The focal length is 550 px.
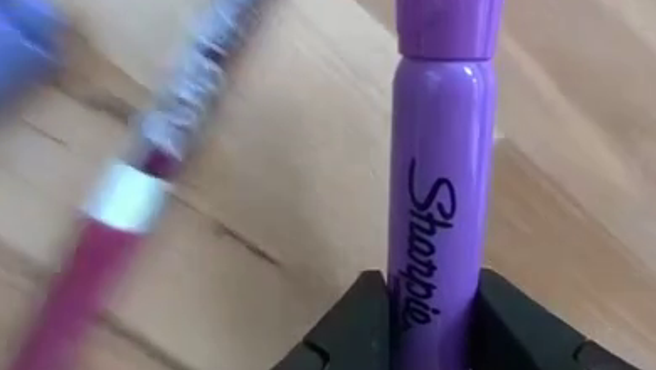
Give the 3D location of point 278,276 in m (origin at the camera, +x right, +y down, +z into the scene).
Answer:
(-0.011, 0.020, 0.122)

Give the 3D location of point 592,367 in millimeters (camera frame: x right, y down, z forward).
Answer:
(32, 22, 63)

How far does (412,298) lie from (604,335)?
0.202 feet

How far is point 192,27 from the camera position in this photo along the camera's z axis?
119 mm

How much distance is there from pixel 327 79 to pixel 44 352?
8.6 cm

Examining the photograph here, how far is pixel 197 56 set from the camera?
0.367 feet

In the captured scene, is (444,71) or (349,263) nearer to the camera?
(444,71)

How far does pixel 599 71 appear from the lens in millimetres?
115

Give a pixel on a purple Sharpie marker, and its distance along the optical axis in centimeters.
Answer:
(438, 148), 7.9 centimeters

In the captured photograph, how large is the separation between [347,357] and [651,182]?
0.09 metres

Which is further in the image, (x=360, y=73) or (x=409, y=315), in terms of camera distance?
(x=360, y=73)

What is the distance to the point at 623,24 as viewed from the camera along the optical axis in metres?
0.11

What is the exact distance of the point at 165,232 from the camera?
12.3 centimetres

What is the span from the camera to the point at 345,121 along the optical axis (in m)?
0.12

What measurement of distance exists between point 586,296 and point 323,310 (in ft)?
0.20

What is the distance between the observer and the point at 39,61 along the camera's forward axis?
0.365 feet

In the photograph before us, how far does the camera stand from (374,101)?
0.12 metres

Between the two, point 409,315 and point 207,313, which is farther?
point 207,313
